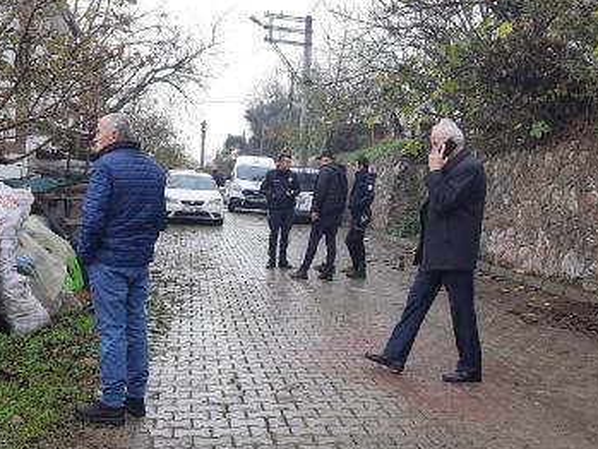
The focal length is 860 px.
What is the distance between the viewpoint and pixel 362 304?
32.9 feet

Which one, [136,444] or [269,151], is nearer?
[136,444]

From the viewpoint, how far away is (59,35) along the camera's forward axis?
775 cm

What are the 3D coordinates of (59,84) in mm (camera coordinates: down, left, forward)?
(-1333, 2290, 8115)

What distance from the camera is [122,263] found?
4.97 metres

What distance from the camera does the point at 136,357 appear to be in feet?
16.9

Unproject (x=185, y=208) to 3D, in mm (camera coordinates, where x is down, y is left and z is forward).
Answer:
(-401, 2788, 21017)

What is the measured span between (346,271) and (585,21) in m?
4.83

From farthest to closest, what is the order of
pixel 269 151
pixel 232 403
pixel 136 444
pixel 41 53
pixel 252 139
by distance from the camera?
pixel 252 139 → pixel 269 151 → pixel 41 53 → pixel 232 403 → pixel 136 444

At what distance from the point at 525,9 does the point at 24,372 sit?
7.99 meters

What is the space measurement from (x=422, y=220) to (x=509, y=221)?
696 cm

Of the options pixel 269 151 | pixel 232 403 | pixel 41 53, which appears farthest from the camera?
pixel 269 151

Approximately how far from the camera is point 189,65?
990 centimetres

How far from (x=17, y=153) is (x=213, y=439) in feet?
22.1

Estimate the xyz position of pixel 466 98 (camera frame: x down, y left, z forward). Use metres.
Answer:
(-1.88, -2.51, 13.00)

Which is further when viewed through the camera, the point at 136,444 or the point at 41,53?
the point at 41,53

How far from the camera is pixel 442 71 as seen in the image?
1239 cm

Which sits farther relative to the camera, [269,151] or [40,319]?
[269,151]

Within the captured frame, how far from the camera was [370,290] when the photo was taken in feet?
37.0

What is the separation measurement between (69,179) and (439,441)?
6489 millimetres

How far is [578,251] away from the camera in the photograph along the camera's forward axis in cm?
1094

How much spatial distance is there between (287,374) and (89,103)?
398 cm

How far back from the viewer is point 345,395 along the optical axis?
5.82 meters
